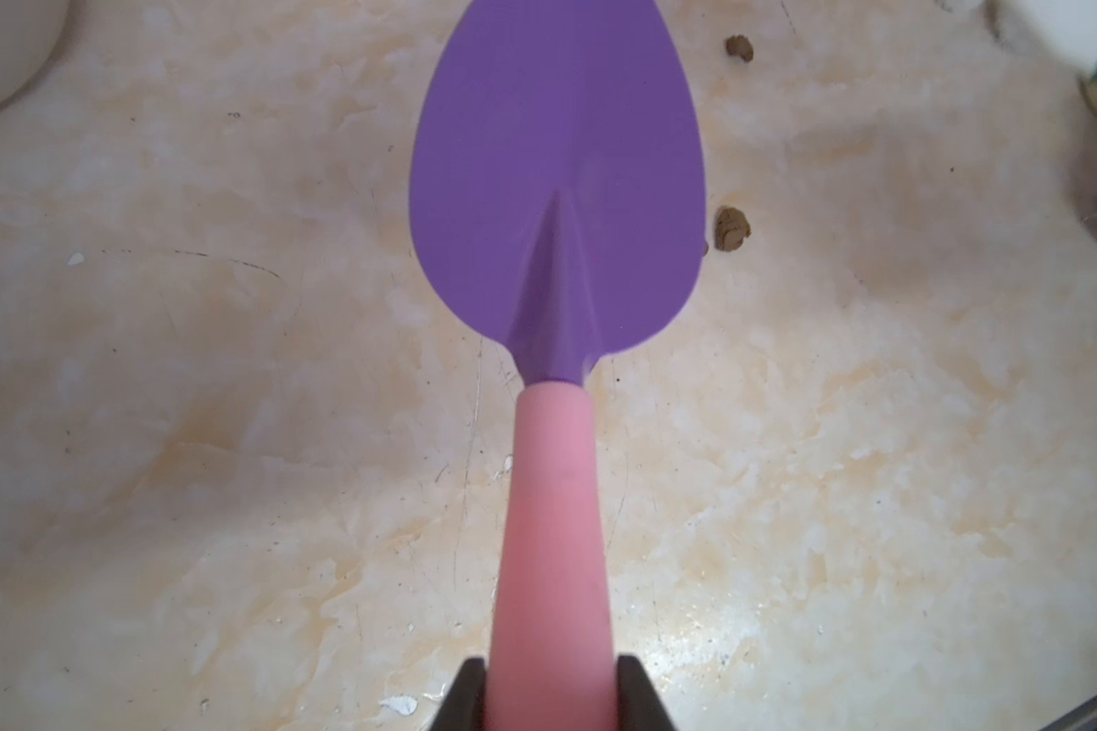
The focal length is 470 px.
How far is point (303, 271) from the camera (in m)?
0.242
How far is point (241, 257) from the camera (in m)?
0.237
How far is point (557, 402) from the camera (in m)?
0.099
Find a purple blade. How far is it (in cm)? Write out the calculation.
Location: (556, 179)
Edge pixels: (410, 192), (704, 192)
Size in pixels = 704 - 410 = 294 px
Actual size ≈ 7.1 cm
Distance = focal length · actual size / size in pixels = 470 · 7.1 / 294 = 11.4 cm
